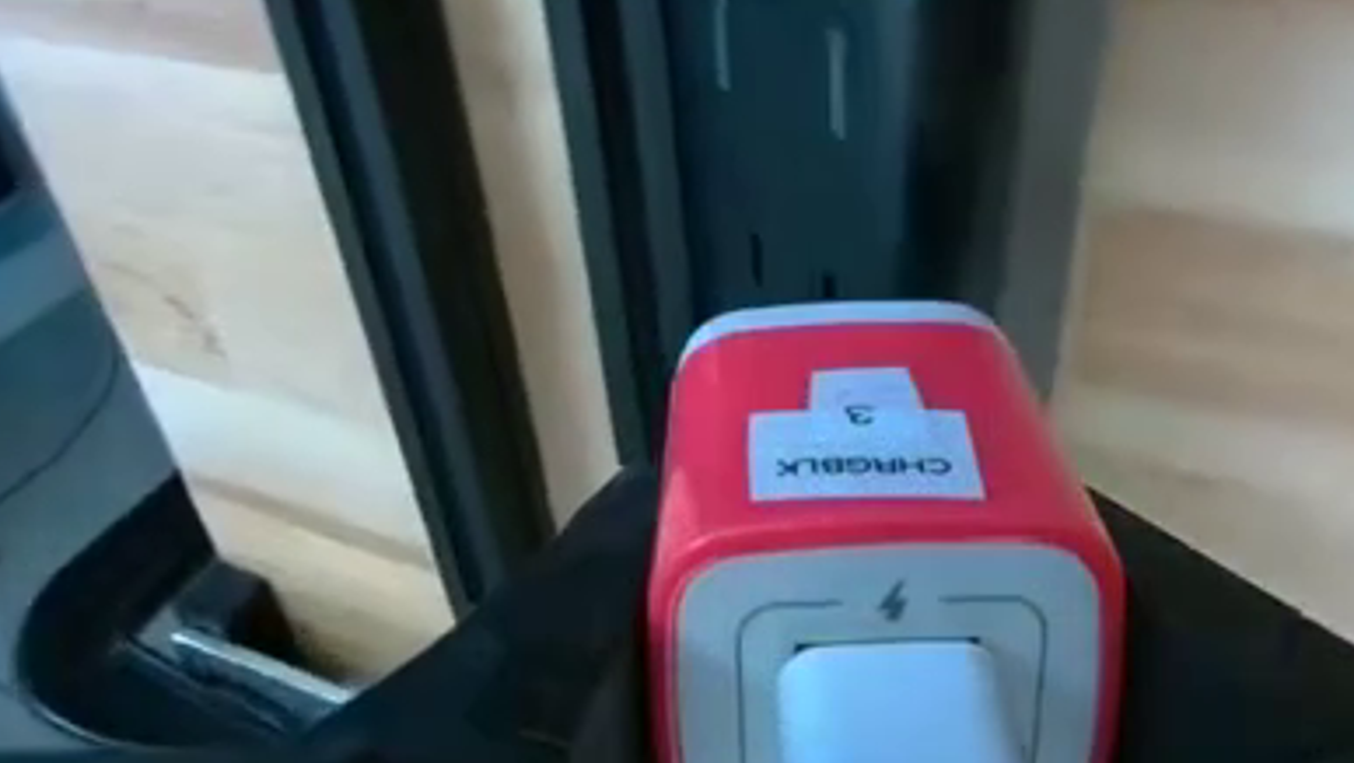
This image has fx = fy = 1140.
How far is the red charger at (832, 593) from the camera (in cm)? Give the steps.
Real size ~ 3.1 cm
Edge pixels: (652, 593), (1121, 593)
Apparent size = 1121 - 652 = 469 px
Depth = focal length * real size / apparent size = 1140 * 3.1 / 469 = 7.5 cm
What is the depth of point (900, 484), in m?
0.08
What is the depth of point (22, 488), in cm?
195.1
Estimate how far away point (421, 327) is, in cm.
22.0
